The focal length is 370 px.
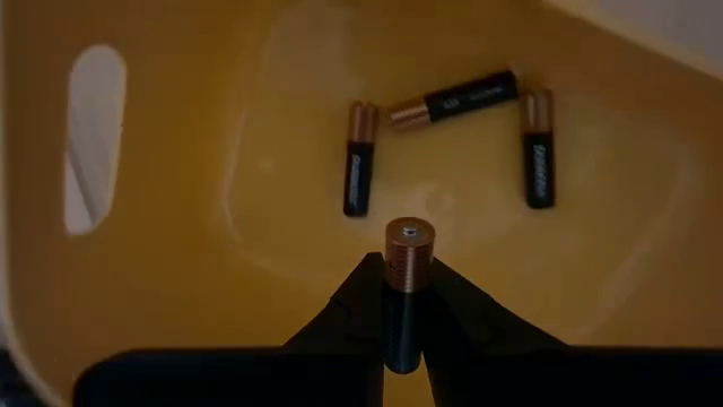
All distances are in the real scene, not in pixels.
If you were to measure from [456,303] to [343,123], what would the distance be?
89 millimetres

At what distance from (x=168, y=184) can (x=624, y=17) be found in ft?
0.58

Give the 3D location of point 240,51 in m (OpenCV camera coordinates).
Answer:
(-0.046, -0.058, 0.135)

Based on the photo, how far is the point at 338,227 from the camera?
6.21 inches

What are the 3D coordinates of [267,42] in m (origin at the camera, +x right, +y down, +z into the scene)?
(-0.035, -0.060, 0.132)

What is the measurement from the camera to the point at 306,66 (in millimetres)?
133

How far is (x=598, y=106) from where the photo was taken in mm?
131

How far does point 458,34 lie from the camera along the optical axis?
0.414 ft

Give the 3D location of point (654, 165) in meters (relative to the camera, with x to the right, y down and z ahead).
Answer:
(0.110, -0.016, 0.137)

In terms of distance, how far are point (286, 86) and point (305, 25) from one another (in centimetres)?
2.2

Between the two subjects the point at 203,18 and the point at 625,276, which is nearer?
the point at 203,18

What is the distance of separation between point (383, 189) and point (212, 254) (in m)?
0.08

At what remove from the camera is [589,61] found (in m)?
0.12

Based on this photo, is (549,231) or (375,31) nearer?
(375,31)

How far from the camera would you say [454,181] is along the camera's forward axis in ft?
0.47

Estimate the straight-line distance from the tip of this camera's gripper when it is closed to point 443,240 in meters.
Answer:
0.05

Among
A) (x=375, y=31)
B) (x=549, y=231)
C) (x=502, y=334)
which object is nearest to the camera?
(x=502, y=334)

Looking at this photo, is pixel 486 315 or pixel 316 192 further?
pixel 316 192

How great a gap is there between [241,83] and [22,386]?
0.611 ft

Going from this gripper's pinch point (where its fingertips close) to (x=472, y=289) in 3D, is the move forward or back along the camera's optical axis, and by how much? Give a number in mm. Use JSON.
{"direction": "back", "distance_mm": 31}

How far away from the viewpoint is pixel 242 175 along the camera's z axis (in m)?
0.15

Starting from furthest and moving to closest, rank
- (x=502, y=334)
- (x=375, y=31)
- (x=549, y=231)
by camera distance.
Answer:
(x=549, y=231)
(x=375, y=31)
(x=502, y=334)

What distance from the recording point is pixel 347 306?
70 millimetres

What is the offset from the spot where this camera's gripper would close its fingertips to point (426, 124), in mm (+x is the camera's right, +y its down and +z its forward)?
(13, -50, 27)

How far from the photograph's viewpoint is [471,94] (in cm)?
12.9

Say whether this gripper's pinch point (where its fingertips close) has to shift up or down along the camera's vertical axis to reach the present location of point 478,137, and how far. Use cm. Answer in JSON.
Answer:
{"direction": "up", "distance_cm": 4.5}
